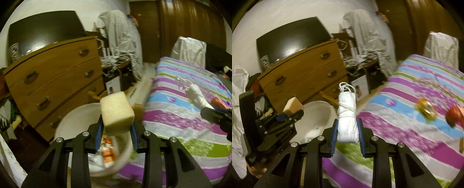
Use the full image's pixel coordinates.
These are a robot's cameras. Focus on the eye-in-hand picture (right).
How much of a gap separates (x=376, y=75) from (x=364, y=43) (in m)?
0.542

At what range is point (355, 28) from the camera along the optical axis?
107.6cm

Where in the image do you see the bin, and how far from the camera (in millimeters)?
(320,115), 479 millimeters

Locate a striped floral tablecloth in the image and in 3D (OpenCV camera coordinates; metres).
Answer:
(413, 122), at (0.224, 0.084, 0.237)

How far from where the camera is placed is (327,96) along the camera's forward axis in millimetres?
478

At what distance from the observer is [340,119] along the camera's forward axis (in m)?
0.117

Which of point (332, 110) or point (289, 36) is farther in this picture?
point (289, 36)

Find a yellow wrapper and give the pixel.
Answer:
(425,111)

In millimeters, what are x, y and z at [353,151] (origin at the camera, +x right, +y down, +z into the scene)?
(15, 147, 214)

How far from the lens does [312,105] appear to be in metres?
0.447

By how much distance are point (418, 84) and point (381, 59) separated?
894mm

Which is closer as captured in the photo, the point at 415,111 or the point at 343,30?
the point at 415,111

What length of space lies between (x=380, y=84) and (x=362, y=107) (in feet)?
1.806

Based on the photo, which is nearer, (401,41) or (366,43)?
(366,43)

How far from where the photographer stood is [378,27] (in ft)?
3.703

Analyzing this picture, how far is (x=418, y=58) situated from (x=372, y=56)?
667 mm

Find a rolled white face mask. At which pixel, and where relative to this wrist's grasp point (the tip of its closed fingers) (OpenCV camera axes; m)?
[347, 119], offset (-0.002, -0.009, -0.015)

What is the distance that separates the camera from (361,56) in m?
1.186

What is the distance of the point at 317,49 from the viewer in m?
0.656

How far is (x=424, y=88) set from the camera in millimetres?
349

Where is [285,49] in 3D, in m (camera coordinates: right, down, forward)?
(-0.621, -0.485, 0.623)
